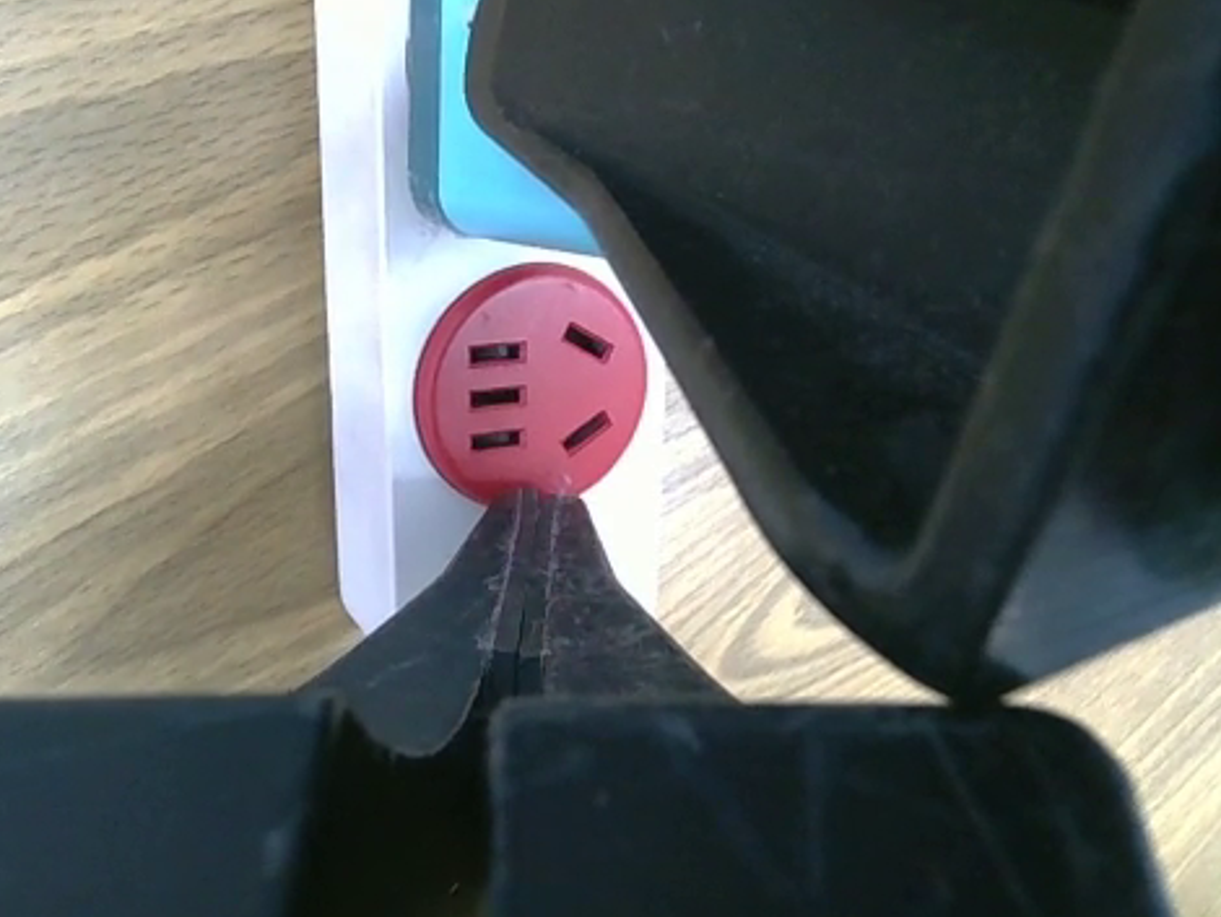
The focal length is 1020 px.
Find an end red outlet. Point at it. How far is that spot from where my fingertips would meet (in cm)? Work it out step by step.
Where the fingertips would meet: pixel (538, 510), depth ≈ 14.9 cm
End red outlet: pixel (533, 359), depth ≈ 14.0 cm
Ahead = object depth - fingertip depth = 14.0 - 14.9 = -0.9 cm
Right of the fingertips ≈ 0.0 cm
Down from the fingertips ≈ -2.2 cm
Total distance = sqrt(ahead^2 + right^2 + down^2) = sqrt((-0.9)^2 + 0.0^2 + (-2.2)^2) = 2.4 cm
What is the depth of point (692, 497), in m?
0.193
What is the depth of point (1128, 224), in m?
0.038
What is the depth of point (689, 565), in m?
0.194
